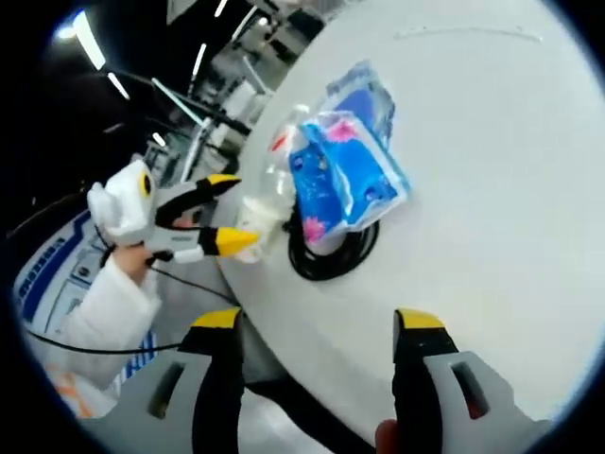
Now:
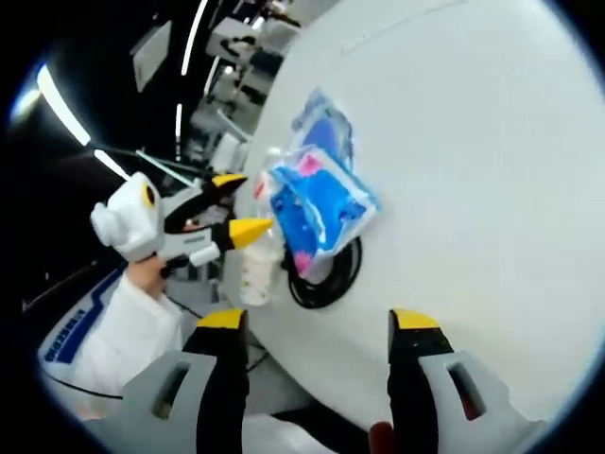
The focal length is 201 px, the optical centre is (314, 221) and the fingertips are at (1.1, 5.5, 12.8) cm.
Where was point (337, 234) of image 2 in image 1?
[362, 210]
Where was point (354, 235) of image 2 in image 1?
[380, 215]
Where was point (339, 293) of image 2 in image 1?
[343, 270]
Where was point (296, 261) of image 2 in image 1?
[304, 227]
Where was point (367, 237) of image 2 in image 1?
[388, 220]
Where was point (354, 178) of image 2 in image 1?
[389, 158]
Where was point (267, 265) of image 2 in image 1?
[266, 222]
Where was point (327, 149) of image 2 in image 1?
[364, 121]
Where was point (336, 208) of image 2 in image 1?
[365, 183]
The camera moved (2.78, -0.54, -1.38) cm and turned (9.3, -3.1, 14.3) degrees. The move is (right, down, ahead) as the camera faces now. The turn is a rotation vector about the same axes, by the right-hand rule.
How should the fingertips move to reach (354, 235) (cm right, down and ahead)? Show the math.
In image 1: (380, 215)
Lens distortion: small
Corrected for the turn = (380, 215) rotated by (-9.3, 3.1, -14.3) degrees = (393, 230)
Parallax in x = 393 - 354 = 39 px
Pixels from centre = 393 - 314 = 79 px
Depth = (focal length * move right - pixels from centre * move ahead) / parallax = (201 * 2.78 - 79 * (-1.38)) / 39 = (558.78 - (-109.02)) / 39 = 667.8 / 39 = 17.1 cm
Right of the camera = (x - centre x) * depth / focal length = (354 - 314) * 17.1 / 201 = 3.4 cm
Down from the camera = (y - centre y) * depth / focal length = (235 - 221) * 17.1 / 201 = 1.2 cm
From the fingertips = (right, down, depth) - fingertips = (3.4, 1.2, 17.1) - (1.1, 5.5, 12.8) = (2.3, -4.3, 4.3) cm
Between the fingers? no
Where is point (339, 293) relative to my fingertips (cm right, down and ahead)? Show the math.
In image 1: (343, 270)
Lens distortion: small
Corrected for the turn = (343, 270) rotated by (-9.3, 3.1, -14.3) degrees = (372, 296)
Parallax in x = 372 - 339 = 33 px
Pixels from centre = 372 - 314 = 58 px
Depth = (focal length * move right - pixels from centre * move ahead) / parallax = (201 * 2.78 - 58 * (-1.38)) / 33 = (558.78 - (-80.04)) / 33 = 638.82 / 33 = 19.4 cm
Right of the camera ~ 2.6 cm
Down from the camera ~ 7.3 cm
From the fingertips = (right, down, depth) - fingertips = (2.6, 7.3, 19.4) - (1.1, 5.5, 12.8) = (1.5, 1.8, 6.6) cm
Between the fingers? no
